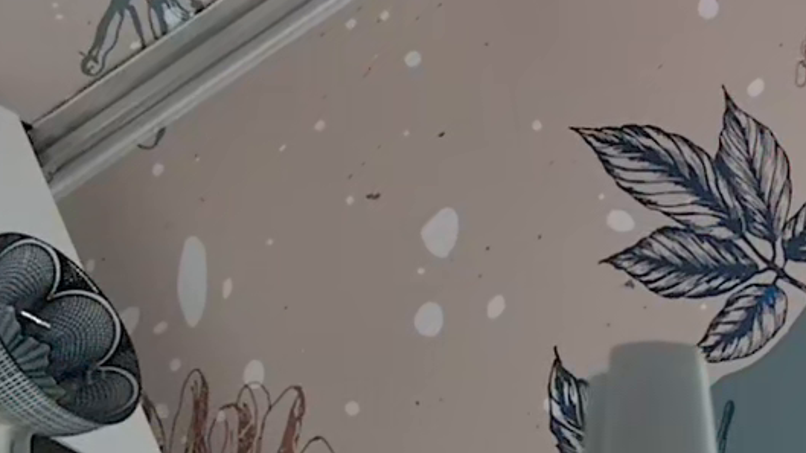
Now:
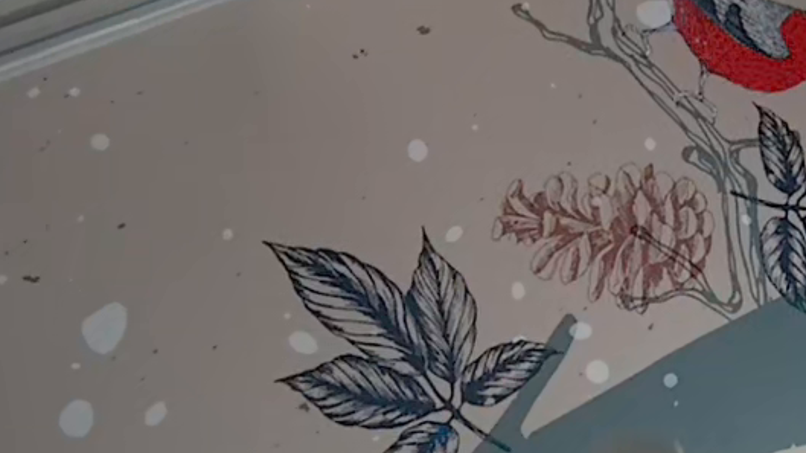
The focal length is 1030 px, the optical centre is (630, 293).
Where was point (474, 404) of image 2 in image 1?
[799, 261]
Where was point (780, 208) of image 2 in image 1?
out of view
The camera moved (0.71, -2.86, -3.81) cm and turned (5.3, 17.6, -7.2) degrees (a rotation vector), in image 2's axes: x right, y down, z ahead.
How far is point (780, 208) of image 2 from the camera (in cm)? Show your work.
Match in image 1: out of view, so can't triangulate
Depth by eye: about 82.3 cm
